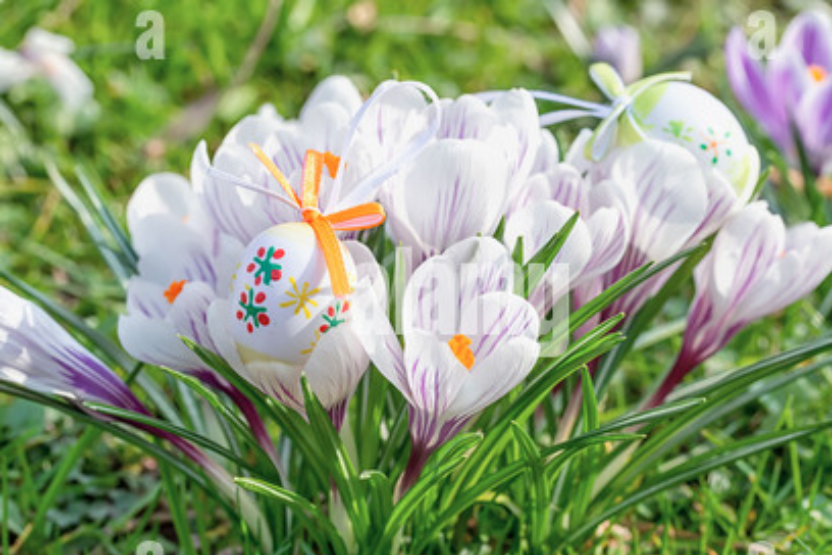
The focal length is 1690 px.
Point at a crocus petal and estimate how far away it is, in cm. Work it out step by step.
Pixel: (498, 351)
Opposite edges: (472, 415), (518, 298)
Apparent size = √((518 − 472)² + (415 − 298)²) = 126 px
True size ≈ 3.3 cm
Depth = focal length × true size ÷ apparent size = 1690 × 3.3 ÷ 126 = 44.3 cm
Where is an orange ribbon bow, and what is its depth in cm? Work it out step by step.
Pixel: (321, 219)
Opposite edges: (253, 143), (351, 290)
Apparent size = √((351 − 253)² + (290 − 143)²) = 177 px
True size ≈ 4.7 cm
Depth = focal length × true size ÷ apparent size = 1690 × 4.7 ÷ 177 = 44.9 cm
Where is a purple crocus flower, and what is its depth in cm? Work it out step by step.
Pixel: (751, 280)
Opposite edges: (651, 400), (812, 223)
Apparent size = √((812 − 651)² + (400 − 223)²) = 239 px
True size ≈ 7.0 cm
Depth = focal length × true size ÷ apparent size = 1690 × 7.0 ÷ 239 = 49.5 cm
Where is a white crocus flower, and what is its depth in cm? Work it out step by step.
Pixel: (453, 343)
Opposite edges: (400, 492), (492, 239)
Apparent size = √((492 − 400)² + (492 − 239)²) = 269 px
True size ≈ 7.0 cm
Depth = focal length × true size ÷ apparent size = 1690 × 7.0 ÷ 269 = 44.0 cm
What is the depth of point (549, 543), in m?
0.523
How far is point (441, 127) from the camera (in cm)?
48.3
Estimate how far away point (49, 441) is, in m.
0.604
